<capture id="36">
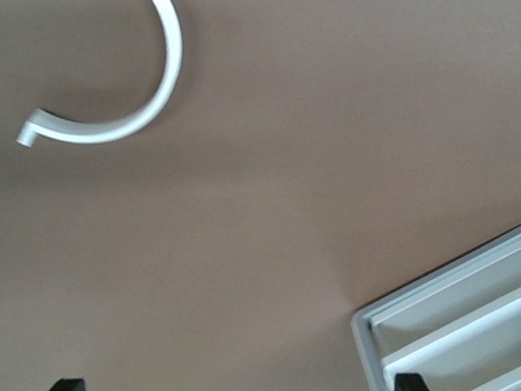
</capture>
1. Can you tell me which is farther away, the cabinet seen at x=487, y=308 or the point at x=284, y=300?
point at x=284, y=300
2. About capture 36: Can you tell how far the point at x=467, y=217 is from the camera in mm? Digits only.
512
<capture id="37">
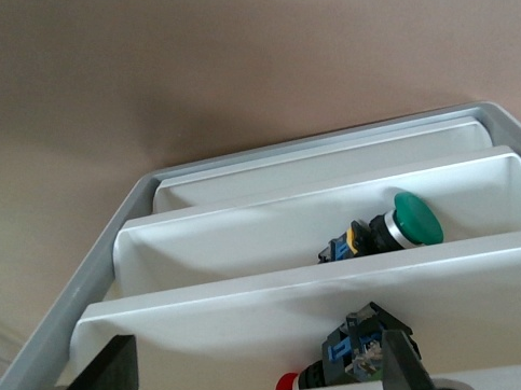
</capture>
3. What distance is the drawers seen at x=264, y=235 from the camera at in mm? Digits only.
280
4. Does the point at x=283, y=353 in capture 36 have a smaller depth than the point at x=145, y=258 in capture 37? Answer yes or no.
No.
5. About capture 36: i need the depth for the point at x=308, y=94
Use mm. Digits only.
451
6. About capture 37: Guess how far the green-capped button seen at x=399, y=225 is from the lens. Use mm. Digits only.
239
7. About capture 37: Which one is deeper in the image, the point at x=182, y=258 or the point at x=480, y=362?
point at x=182, y=258
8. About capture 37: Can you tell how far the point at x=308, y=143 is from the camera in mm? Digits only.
320
